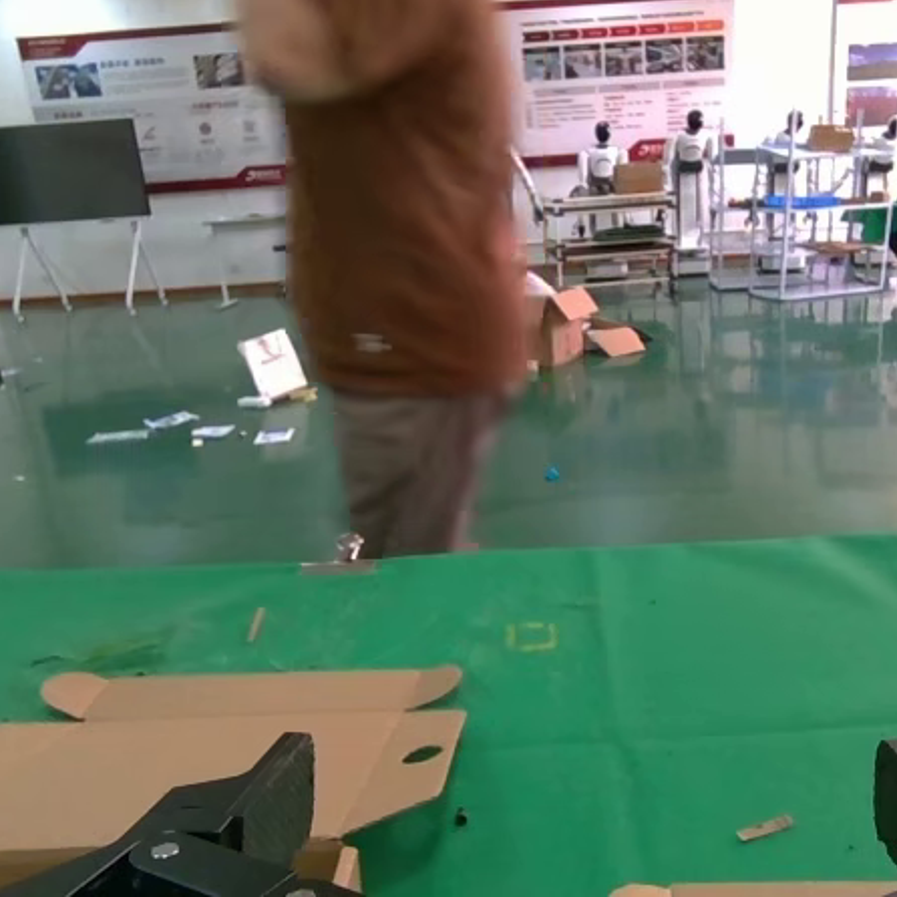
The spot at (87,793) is 3 centimetres above the tabletop.
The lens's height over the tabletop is 35 centimetres.
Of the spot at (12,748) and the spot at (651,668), the spot at (651,668) is lower.
